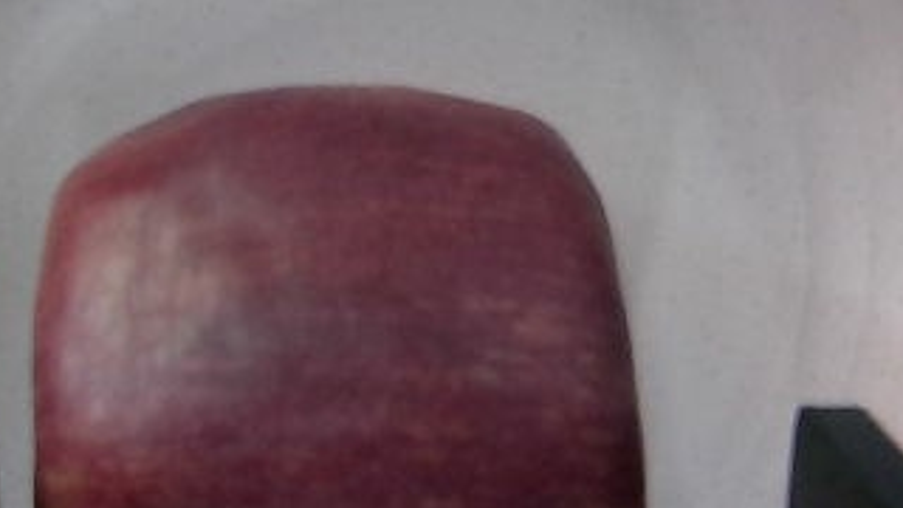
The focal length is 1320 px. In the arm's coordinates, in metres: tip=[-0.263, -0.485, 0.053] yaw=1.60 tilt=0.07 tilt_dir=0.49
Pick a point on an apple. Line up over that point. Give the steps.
Apple: at (337, 421)
Spot straight below the gripper: (388, 448)
Gap right in the image ≈ -0.007 m
Gap up in the image ≈ 0.018 m
Image right, in the arm's axes = (cos(yaw), sin(yaw)) = (cos(1.60), sin(1.60)) = (-0.029, 1.000)
Image up, in the arm's axes = (-sin(yaw), cos(yaw)) = (-1.000, -0.029)
Move = gap right · image right + gap up · image up = -0.007 · (-0.029, 1.000) + 0.018 · (-1.000, -0.029) = (-0.018, -0.008) m
New position = tip + move = (-0.263, -0.485) + (-0.018, -0.008) = (-0.281, -0.493) m
Length of the move = √((-0.018)² + (-0.008)²) = 0.01970 m
Lined up already (within 0.02 m)? 0.01970 < 0.02, so yes
